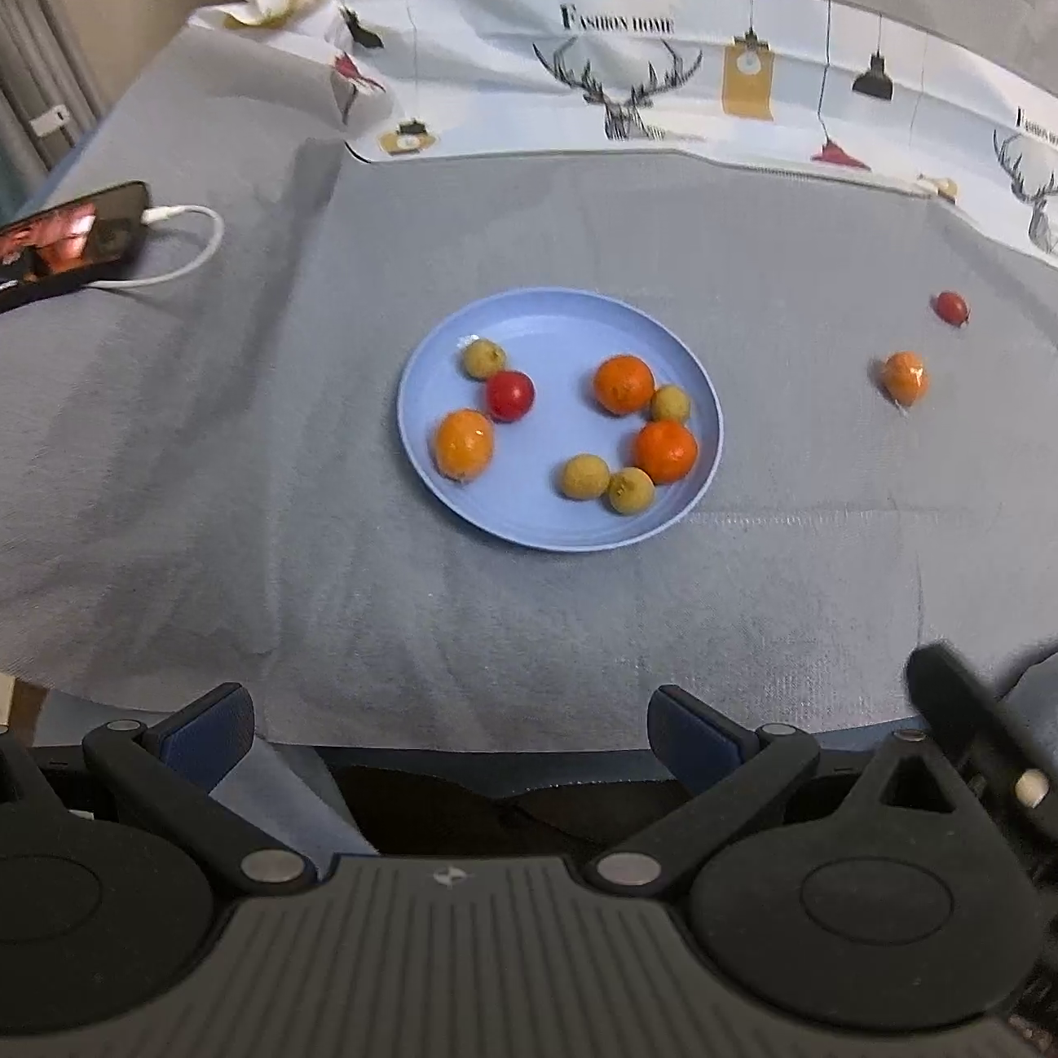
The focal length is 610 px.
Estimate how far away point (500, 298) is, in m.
0.387
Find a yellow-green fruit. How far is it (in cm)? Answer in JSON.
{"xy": [587, 474], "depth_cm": 33.1}
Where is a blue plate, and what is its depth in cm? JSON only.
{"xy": [555, 335], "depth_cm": 39.2}
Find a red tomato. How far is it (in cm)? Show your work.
Pixel: (510, 394)
Opposite edges: (509, 370), (509, 421)
Size in the image = 421 - 370 = 51 px
Physical size: about 3.2 cm
Depth = focal length * physical size / size in the image = 610 * 3.2 / 51 = 38.3 cm
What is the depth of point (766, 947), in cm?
4.3
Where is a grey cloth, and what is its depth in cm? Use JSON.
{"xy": [152, 496], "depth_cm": 27.2}
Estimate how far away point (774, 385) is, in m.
0.376
